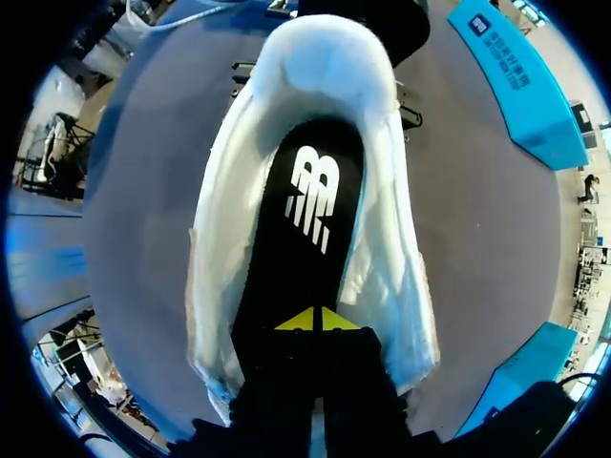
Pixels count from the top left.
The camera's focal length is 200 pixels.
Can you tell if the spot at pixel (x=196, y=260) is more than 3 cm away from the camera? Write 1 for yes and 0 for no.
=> 1
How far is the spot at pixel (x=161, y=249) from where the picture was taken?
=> 14.0 cm
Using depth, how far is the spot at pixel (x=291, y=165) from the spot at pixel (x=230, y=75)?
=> 14.4 cm
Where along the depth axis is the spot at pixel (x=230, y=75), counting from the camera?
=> 14.1 cm
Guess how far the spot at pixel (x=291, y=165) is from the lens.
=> 11.3 cm
